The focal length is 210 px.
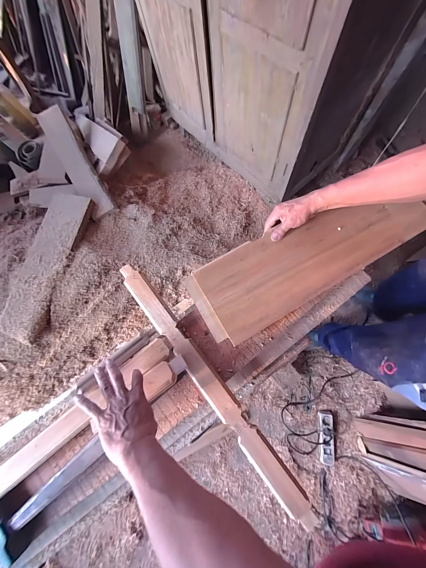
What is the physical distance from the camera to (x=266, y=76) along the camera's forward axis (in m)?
0.677

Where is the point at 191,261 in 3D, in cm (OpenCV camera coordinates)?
(-10.8, -11.3, 104.2)

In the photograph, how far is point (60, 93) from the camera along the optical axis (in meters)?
1.828

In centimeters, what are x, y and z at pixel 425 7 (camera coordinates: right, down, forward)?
(65.4, -85.1, 64.9)

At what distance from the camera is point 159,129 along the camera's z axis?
1512 mm

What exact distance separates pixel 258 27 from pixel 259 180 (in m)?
0.562

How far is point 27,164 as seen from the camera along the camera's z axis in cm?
131.5

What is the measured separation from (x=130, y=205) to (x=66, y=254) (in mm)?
395

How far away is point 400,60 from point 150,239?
1.207 metres

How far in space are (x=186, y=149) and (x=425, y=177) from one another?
4.617 feet

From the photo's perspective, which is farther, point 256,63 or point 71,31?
point 71,31

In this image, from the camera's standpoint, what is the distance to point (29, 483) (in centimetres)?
45.0

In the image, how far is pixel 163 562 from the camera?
0.652ft

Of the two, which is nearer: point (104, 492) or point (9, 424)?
point (104, 492)

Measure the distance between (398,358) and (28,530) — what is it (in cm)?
93.4

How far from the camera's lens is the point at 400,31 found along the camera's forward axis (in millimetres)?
680

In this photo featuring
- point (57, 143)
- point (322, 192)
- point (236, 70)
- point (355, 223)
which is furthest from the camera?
point (57, 143)

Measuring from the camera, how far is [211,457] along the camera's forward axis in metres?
1.094

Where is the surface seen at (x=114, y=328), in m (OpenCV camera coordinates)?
(-0.470, 0.211, 1.009)

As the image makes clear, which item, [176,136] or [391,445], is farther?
[176,136]

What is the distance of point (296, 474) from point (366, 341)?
0.839 m

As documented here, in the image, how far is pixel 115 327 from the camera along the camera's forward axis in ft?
3.324

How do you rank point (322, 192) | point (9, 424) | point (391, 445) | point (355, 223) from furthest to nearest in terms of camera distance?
point (9, 424)
point (391, 445)
point (355, 223)
point (322, 192)
